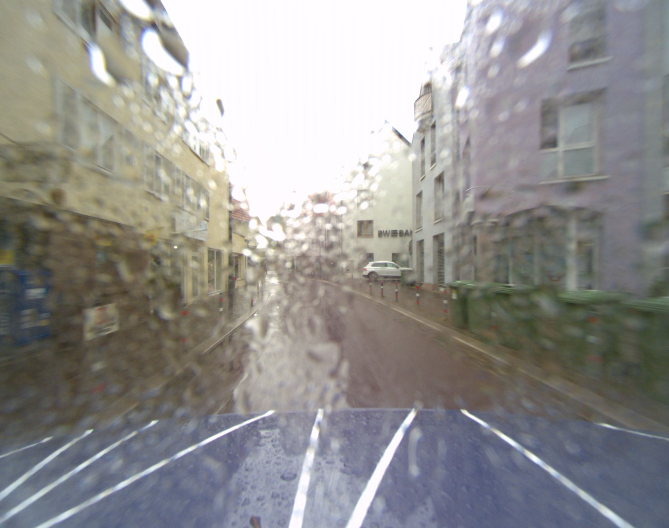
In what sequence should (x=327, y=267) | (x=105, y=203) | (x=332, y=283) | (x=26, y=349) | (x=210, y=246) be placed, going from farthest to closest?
(x=327, y=267), (x=332, y=283), (x=210, y=246), (x=105, y=203), (x=26, y=349)

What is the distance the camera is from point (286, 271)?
38.6 metres

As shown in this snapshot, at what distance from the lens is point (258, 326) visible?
795 centimetres

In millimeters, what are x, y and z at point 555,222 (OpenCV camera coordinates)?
(7978, -1514, 10499)

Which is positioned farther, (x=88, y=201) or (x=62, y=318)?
(x=88, y=201)

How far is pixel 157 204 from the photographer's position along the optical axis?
8.55 meters

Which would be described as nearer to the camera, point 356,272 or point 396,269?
point 396,269

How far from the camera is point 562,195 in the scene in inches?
291

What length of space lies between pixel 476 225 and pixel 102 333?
9296 millimetres

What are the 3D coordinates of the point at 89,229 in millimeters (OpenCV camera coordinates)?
(-5403, -756, 5886)

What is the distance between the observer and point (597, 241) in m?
7.46

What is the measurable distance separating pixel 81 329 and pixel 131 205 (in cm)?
388

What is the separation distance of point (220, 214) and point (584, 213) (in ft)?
47.7

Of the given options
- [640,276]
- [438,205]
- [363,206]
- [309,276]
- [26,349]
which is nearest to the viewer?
[26,349]

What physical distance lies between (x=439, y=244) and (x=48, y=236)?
14163 millimetres

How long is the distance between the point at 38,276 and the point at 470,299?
8.17 meters

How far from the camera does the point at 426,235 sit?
15458mm

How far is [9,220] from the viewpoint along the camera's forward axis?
425cm

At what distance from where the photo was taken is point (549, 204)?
747 centimetres

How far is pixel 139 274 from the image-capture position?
25.1 feet

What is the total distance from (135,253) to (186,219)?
307 cm

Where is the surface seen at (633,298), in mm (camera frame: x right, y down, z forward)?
(7149, 843, 6990)

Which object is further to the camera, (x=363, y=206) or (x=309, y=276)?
(x=309, y=276)
